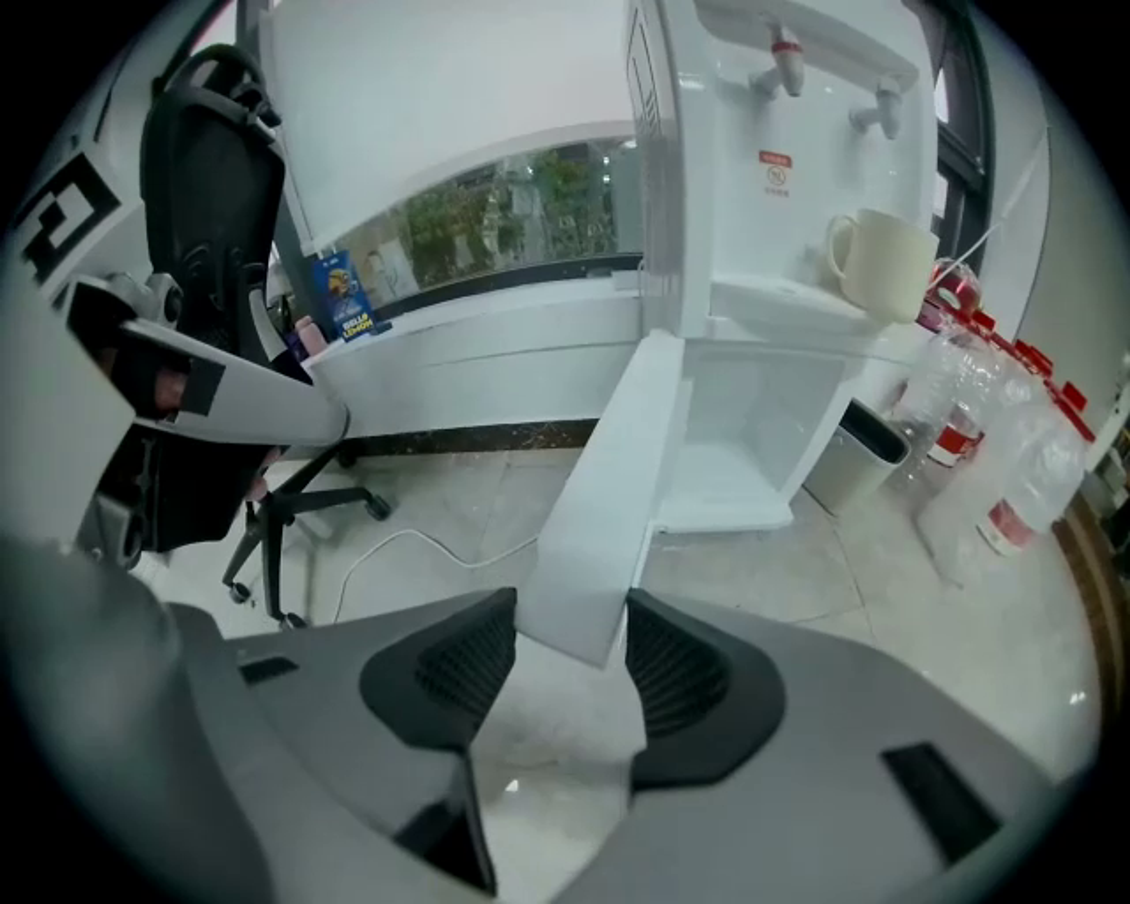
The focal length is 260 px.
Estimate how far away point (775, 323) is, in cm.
20.2
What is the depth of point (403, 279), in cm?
80.7
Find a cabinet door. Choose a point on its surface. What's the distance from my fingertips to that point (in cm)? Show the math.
Where the fingertips would meet: pixel (556, 583), depth ≈ 10.7 cm
Cabinet door: pixel (601, 512), depth ≈ 12.0 cm
Ahead = object depth − fingertip depth = 12.0 − 10.7 = 1.3 cm
Right of the fingertips ≈ 2.0 cm
Down from the fingertips ≈ -2.8 cm
Total distance = √(ahead² + right² + down²) = √(1.3² + 2.0² + (-2.8)²) = 3.7 cm
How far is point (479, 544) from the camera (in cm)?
57.0
